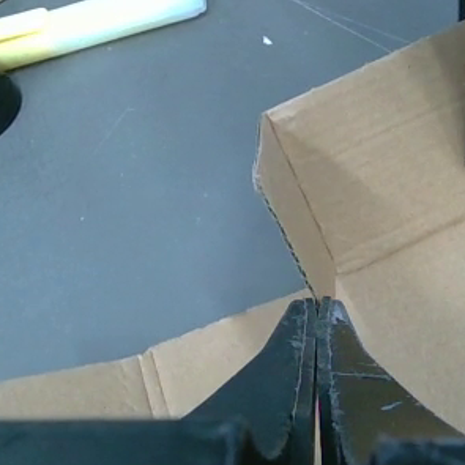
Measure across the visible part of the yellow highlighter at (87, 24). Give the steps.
True size: about 2.1 cm
Endpoints: (81, 1), (92, 44)
Size in pixels = sqrt((92 - 81)^2 + (44 - 1)^2) = 44 px
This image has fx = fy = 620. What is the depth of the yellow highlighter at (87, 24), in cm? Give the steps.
Distance from the camera = focal length * true size / size in pixels = 620 * 2.1 / 44 = 29.6 cm
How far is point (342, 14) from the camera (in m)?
0.261
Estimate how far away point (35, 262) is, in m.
0.235
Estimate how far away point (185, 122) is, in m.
0.252
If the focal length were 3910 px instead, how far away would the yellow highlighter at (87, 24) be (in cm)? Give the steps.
Distance from the camera = focal length * true size / size in pixels = 3910 * 2.1 / 44 = 186.6 cm
